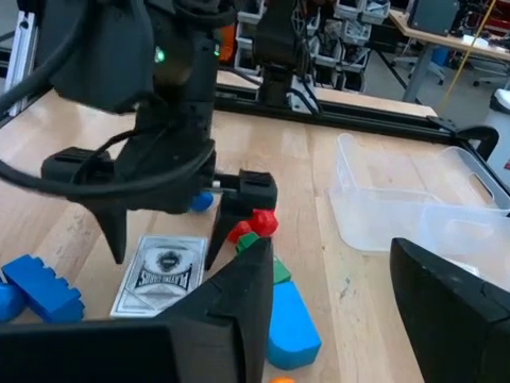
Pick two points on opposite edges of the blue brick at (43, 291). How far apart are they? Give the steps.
Actual size ~ 3.0 cm
Endpoints: (30, 307), (55, 277)
Apparent size = sqrt((55 - 30)**2 + (307 - 277)**2) = 39 px
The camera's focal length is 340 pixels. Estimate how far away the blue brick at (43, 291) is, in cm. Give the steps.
Depth = focal length * actual size / apparent size = 340 * 3.0 / 39 = 26.2 cm
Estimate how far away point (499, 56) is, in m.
1.994
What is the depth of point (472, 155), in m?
0.623
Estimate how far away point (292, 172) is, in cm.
50.1
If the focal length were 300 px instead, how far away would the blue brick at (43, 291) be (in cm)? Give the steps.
Depth = focal length * actual size / apparent size = 300 * 3.0 / 39 = 23.1 cm
